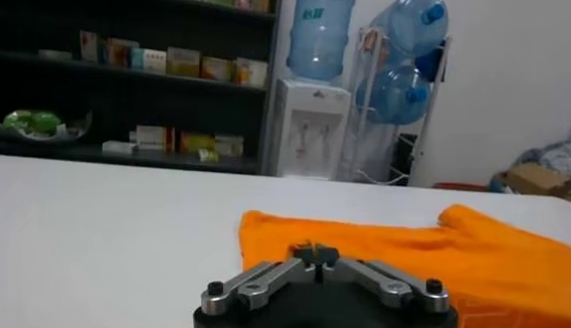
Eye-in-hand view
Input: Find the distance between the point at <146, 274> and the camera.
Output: Roughly 33.8 cm.
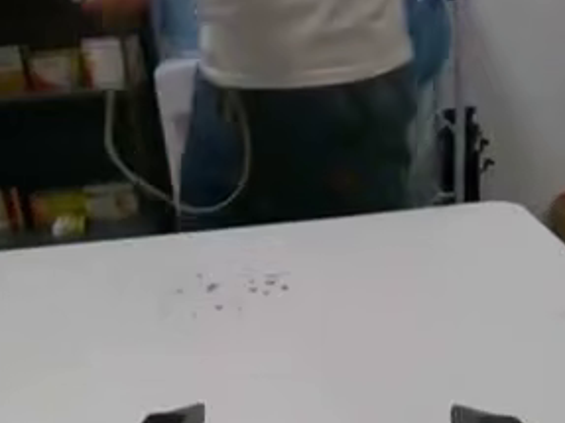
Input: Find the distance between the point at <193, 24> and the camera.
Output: Roughly 160.5 cm.
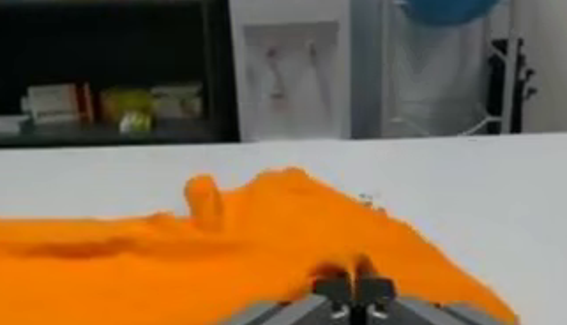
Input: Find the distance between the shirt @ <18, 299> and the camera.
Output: Roughly 38.4 cm.
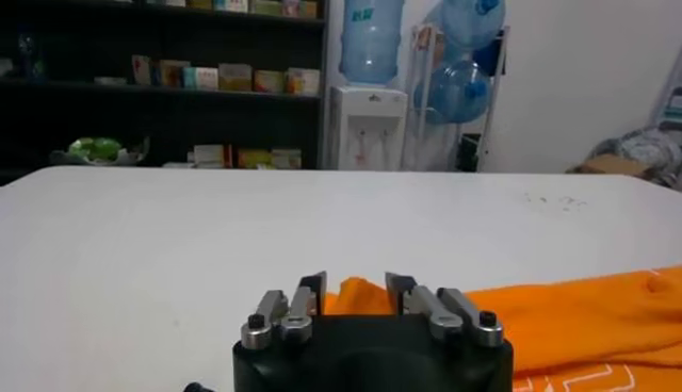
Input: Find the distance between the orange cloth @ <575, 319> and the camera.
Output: Roughly 29.8 cm.
